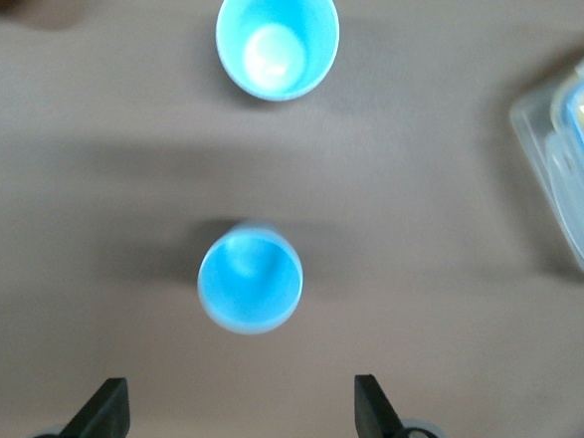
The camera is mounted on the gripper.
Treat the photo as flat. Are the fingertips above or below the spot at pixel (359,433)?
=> above
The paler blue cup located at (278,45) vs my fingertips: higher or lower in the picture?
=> higher
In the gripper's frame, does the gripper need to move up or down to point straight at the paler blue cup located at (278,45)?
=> up
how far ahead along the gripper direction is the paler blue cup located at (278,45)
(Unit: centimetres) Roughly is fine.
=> 17 centimetres
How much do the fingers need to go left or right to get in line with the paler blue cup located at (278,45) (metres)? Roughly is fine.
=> right by 0.02 metres
